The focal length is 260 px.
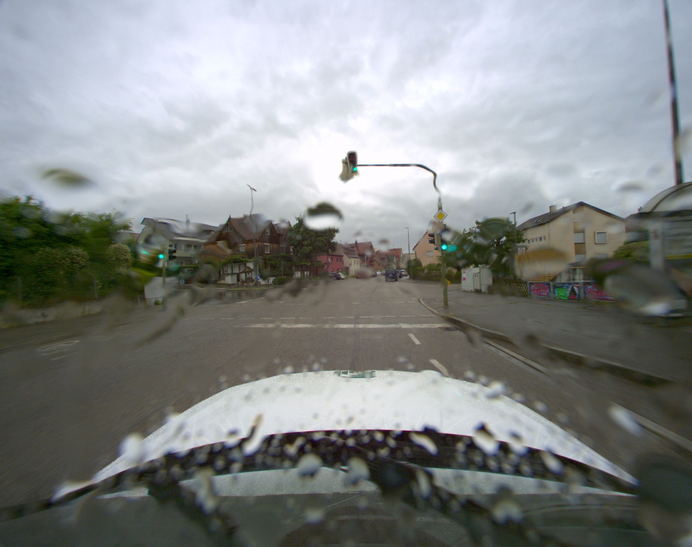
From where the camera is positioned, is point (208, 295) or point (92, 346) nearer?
point (92, 346)

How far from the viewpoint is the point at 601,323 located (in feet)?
19.5

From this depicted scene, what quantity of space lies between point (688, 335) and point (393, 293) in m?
14.3

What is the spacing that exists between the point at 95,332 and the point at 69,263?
5.27 m

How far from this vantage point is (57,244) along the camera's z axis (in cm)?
1023

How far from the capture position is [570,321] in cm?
625

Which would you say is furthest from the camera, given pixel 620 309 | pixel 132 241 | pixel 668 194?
pixel 132 241

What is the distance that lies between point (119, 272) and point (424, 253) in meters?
48.2

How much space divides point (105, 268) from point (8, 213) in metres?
3.82

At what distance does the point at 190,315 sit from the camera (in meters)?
9.75

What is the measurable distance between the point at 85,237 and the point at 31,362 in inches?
360

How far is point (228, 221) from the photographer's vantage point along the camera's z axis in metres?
37.1

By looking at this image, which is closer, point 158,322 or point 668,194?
point 668,194

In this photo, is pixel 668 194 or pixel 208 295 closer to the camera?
pixel 668 194

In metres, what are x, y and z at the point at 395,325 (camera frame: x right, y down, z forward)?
(1.29, 1.52, 7.51)

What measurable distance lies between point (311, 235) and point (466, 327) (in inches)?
1296

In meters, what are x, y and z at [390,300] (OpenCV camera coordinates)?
(2.09, 1.51, 13.80)

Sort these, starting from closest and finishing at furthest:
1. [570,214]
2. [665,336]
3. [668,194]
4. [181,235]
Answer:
[665,336] → [668,194] → [570,214] → [181,235]

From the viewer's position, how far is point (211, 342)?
19.3 ft

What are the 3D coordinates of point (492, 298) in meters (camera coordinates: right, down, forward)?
(6.68, 1.22, 12.23)

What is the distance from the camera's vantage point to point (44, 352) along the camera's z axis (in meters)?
5.18

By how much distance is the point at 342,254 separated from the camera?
205 feet

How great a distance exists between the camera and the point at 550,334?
5.30 metres
